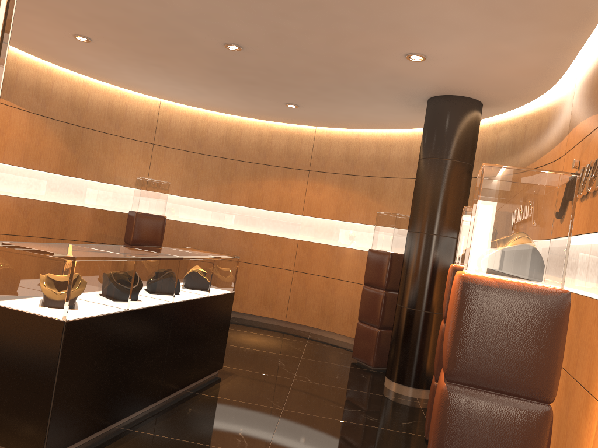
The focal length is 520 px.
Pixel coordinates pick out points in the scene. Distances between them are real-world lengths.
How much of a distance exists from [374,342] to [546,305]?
4.48 m

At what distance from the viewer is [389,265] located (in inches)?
257

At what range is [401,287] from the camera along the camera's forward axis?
5831 mm

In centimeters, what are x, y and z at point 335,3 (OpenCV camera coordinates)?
(27, -166, 390)

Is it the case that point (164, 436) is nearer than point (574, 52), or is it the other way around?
point (164, 436)

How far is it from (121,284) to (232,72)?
11.4 feet

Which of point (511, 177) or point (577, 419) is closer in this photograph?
point (511, 177)

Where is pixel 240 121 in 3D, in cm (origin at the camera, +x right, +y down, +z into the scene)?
(-98, -171, 864)

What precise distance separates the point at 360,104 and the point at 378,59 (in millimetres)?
1696

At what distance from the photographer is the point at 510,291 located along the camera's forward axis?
87.6 inches

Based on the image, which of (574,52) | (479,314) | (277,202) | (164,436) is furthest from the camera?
(277,202)

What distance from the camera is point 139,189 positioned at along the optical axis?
748 centimetres

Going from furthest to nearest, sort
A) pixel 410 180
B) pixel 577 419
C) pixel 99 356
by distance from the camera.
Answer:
pixel 410 180, pixel 99 356, pixel 577 419

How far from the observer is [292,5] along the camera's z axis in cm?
405

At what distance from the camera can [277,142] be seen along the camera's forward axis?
28.3 feet

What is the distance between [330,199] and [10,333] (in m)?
5.81

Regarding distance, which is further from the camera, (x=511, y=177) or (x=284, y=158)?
(x=284, y=158)

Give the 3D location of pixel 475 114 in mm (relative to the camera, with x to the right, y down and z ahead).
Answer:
(1940, -1209, 5687)

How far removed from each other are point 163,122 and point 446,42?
5.25 m

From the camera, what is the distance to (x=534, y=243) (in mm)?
2248

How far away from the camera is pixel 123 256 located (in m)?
3.42

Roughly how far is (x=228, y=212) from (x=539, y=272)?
6770 mm

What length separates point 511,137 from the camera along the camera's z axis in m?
5.97
